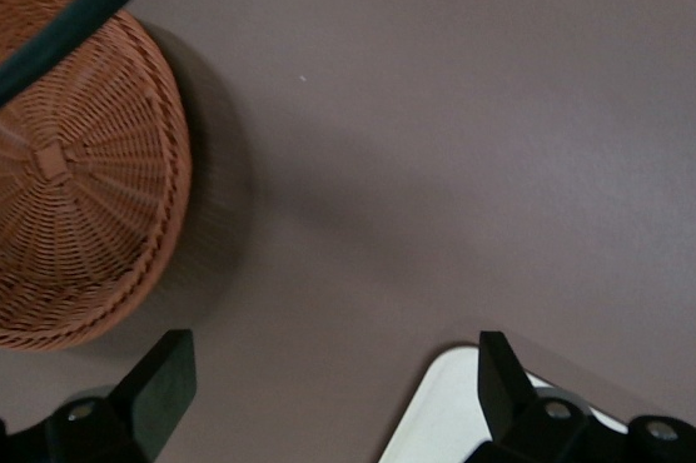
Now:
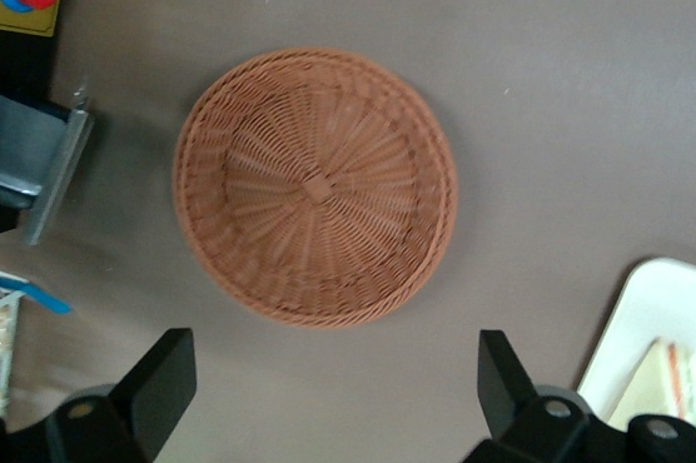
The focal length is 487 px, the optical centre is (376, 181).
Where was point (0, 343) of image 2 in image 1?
out of view
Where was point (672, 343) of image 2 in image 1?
out of view
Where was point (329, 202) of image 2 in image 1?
[62, 181]
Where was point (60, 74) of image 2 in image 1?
out of view
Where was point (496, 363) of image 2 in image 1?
on the gripper
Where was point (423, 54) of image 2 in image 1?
[209, 15]
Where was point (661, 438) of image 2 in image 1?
on the gripper
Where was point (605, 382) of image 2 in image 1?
out of view
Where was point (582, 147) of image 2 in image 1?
[389, 167]
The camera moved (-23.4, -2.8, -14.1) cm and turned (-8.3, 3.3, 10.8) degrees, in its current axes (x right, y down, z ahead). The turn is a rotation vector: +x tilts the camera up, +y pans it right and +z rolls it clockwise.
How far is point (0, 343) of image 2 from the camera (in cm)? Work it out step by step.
Same point in image 1: out of view, so can't triangulate
Depth by eye ≈ 61.1 cm
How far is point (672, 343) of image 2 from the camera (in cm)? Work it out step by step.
Same point in image 1: out of view, so can't triangulate
Depth by eye ≈ 54.0 cm
